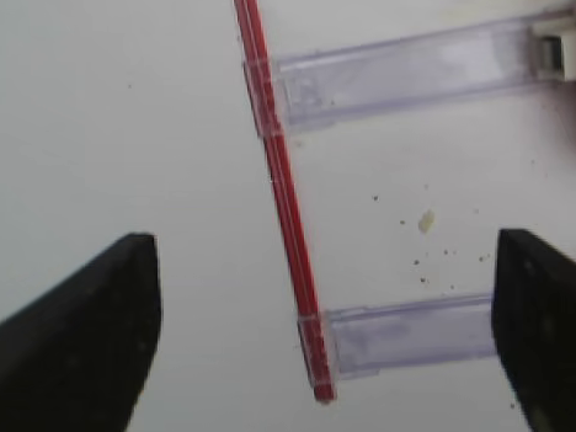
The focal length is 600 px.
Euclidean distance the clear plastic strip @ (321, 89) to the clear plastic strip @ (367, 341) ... 0.137 m
